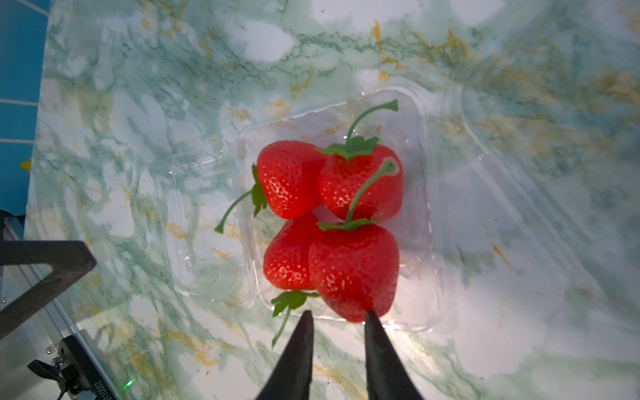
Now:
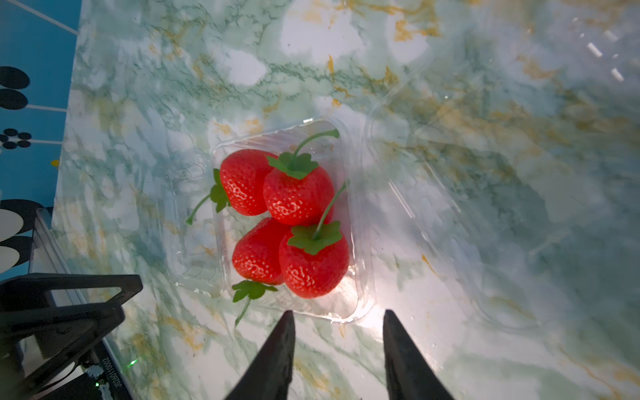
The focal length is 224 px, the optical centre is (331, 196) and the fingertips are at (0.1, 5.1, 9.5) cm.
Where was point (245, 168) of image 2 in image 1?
[290, 163]
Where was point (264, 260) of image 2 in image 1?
[299, 262]
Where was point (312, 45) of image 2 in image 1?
[353, 10]
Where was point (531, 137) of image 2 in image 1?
[634, 103]
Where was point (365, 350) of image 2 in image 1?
[422, 357]
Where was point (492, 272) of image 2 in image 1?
[582, 261]
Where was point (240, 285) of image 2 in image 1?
[280, 297]
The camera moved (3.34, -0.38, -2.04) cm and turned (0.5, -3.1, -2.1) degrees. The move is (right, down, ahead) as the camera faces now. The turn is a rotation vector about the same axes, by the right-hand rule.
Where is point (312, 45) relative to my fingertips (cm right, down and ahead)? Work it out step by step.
Same point in image 1: (353, 10)
Lens distortion: small
Without the rotation = (353, 10) rotated by (-0.5, 3.1, 2.1) degrees = (372, 13)
Disparity in x = 372 - 312 = 60 px
Pixels from centre = 372 - 331 = 41 px
Depth = (focal length * move right - pixels from centre * move ahead) / disparity = (224 * 3.34 - 41 * (-2.04)) / 60 = (748.16 - (-83.64)) / 60 = 831.8 / 60 = 13.9 cm
Right of the camera ~ -1.2 cm
Down from the camera ~ -8.7 cm
From the fingertips = (right, down, depth) - fingertips = (-1.2, -8.7, 13.9) - (0.1, 5.1, 9.5) = (-1.3, -13.8, 4.4) cm
Would the fingertips close on that exact spot? no
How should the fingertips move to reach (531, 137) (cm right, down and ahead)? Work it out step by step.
Same point in image 1: (634, 103)
Lens distortion: small
Without the rotation = (634, 103) rotated by (-0.5, 3.1, 2.1) degrees = (673, 110)
Disparity in x = 673 - 531 = 142 px
Pixels from centre = 673 - 331 = 342 px
Depth = (focal length * move right - pixels from centre * move ahead) / disparity = (224 * 3.34 - 342 * (-2.04)) / 142 = (748.16 - (-697.68)) / 142 = 1445.84 / 142 = 10.2 cm
Right of the camera ~ 9.1 cm
Down from the camera ~ -2.5 cm
From the fingertips = (right, down, depth) - fingertips = (9.1, -2.5, 10.2) - (0.1, 5.1, 9.5) = (9.0, -7.6, 0.7) cm
Would the fingertips close on that exact spot? no
